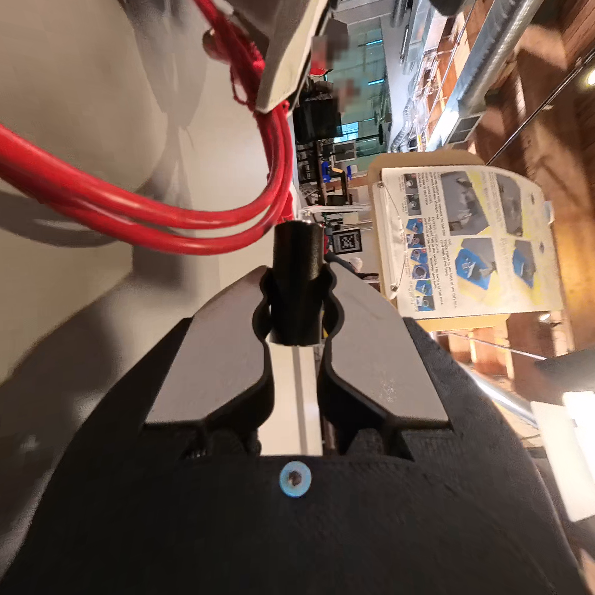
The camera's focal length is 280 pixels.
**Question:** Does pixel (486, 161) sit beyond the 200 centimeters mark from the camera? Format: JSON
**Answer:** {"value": true}

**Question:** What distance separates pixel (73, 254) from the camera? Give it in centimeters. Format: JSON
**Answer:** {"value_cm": 9.5}

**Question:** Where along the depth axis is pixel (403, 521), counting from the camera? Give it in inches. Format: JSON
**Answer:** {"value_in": 1.8}

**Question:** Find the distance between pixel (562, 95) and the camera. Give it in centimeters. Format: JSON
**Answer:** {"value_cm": 284.0}

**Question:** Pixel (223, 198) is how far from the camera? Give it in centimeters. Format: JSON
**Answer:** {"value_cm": 21.3}

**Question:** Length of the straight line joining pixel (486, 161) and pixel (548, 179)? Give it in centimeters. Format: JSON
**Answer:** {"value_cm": 156.9}

